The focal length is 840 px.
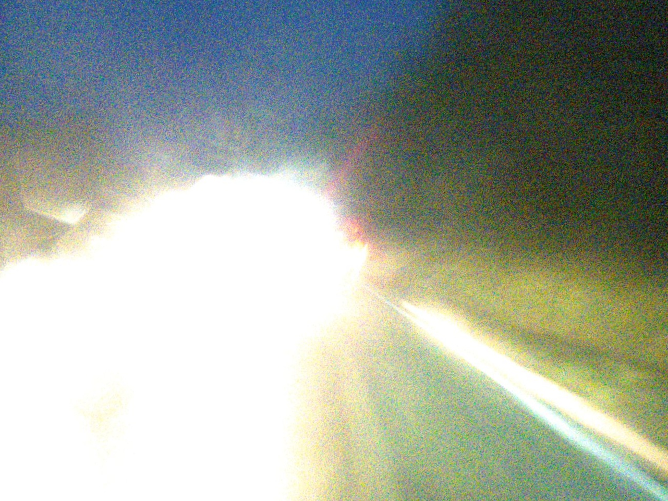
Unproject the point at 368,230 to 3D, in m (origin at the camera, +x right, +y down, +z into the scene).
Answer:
(1.10, -0.61, 26.92)

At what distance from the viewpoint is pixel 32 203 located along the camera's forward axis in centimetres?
1075

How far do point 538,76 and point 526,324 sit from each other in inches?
434

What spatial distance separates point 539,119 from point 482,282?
21.9ft

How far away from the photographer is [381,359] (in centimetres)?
1138

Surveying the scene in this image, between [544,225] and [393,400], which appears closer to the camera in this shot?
[393,400]

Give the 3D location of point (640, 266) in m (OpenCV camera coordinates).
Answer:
(5.02, 0.26, 13.78)

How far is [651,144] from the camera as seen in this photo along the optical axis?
59.5 feet

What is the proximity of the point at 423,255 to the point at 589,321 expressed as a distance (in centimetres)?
2378

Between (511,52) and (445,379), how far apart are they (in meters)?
18.6

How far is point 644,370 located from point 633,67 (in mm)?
11785

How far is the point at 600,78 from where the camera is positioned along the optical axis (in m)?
21.7

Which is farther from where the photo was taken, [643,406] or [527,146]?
[527,146]

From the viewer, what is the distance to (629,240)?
54.5 ft

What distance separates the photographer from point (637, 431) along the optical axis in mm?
6626

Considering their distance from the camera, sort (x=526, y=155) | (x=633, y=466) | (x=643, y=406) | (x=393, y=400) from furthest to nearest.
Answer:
1. (x=526, y=155)
2. (x=393, y=400)
3. (x=643, y=406)
4. (x=633, y=466)

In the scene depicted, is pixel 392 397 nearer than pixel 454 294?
Yes

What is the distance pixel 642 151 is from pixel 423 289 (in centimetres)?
791

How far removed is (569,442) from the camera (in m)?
7.12

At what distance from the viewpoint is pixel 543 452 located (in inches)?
258

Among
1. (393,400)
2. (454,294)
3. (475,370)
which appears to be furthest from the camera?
(454,294)

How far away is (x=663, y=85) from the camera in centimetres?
1819

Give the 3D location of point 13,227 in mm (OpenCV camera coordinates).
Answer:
(-3396, -232, 8937)
